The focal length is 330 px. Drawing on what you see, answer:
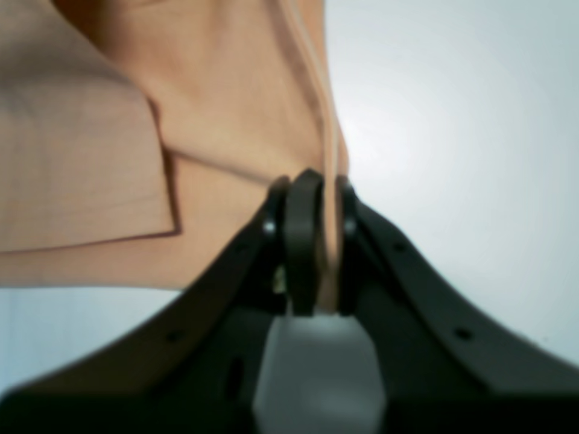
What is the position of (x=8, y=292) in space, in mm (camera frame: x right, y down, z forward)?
(-125, 34, 159)

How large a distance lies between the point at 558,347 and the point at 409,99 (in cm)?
10.8

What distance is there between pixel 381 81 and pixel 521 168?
0.059 meters

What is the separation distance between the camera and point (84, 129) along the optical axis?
0.137 metres

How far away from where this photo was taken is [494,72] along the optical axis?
0.109 m

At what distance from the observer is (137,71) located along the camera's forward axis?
13.3 centimetres

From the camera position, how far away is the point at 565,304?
0.111 metres

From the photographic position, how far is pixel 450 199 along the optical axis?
117 mm

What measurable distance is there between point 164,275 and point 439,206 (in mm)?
107

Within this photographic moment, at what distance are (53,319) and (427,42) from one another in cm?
19.2

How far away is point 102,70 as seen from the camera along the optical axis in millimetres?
129

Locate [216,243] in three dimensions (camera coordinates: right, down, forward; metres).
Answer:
(-0.027, 0.010, 0.127)

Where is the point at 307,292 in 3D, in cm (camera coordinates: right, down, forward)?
(0.5, 2.1, 9.1)

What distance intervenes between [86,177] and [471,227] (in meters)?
0.148

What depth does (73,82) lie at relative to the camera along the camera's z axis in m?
0.133

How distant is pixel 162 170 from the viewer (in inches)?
5.16

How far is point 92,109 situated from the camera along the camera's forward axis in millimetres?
135

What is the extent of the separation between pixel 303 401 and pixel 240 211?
0.080 meters

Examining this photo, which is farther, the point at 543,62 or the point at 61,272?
the point at 61,272
